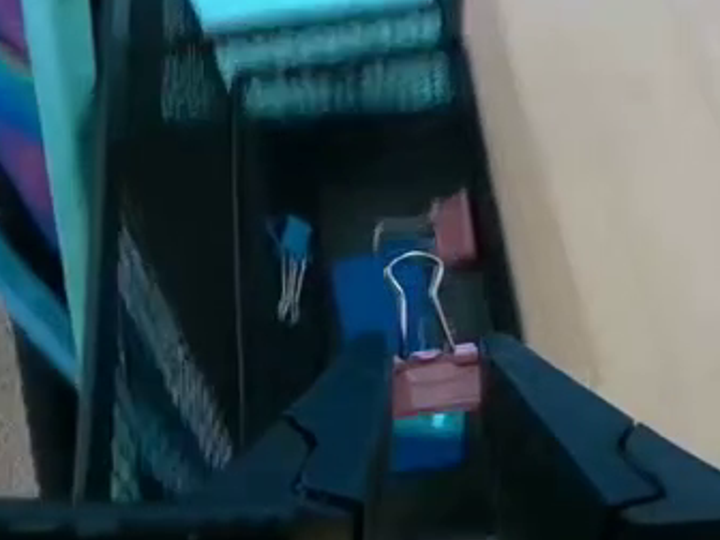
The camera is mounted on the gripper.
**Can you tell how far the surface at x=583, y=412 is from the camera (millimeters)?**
It's 78mm away.

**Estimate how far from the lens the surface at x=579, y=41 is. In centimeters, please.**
Somewhere near 19.3cm.

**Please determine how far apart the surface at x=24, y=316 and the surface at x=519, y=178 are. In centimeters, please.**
roughly 12.1cm

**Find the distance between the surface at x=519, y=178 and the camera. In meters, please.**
Its depth is about 0.180m.

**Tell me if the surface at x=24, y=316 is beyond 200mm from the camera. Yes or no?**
no

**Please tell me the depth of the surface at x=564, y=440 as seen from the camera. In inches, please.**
2.8in from the camera.

